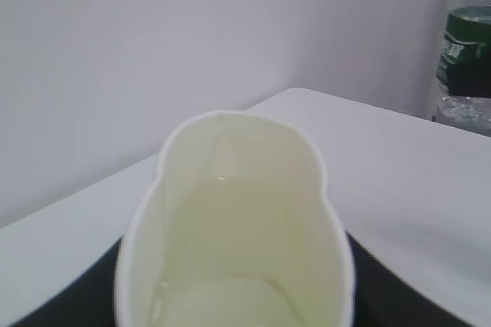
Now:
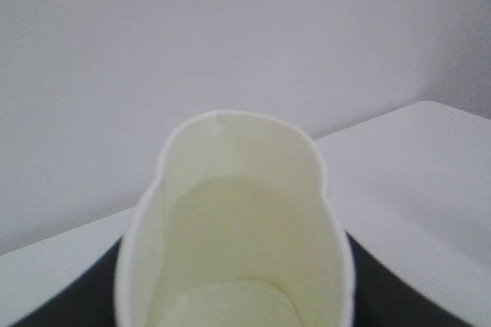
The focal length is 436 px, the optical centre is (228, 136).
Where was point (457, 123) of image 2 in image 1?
[320, 107]
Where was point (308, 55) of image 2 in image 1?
[162, 55]
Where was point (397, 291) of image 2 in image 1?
on the gripper
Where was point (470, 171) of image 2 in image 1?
[328, 153]
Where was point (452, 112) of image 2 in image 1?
[315, 97]
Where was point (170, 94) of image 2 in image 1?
[2, 111]
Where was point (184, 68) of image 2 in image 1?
[14, 81]
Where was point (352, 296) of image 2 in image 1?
on the gripper
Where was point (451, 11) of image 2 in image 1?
[303, 2]
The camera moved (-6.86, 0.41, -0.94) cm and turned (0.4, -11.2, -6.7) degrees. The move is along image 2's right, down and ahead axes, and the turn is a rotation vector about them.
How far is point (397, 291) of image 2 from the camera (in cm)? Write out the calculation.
Match in image 1: it moves with the camera, so can't triangulate
Depth by eye ≈ 8.2 cm
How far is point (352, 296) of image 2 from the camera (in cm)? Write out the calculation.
Match in image 1: it moves with the camera, so can't triangulate
Depth by eye ≈ 8.5 cm
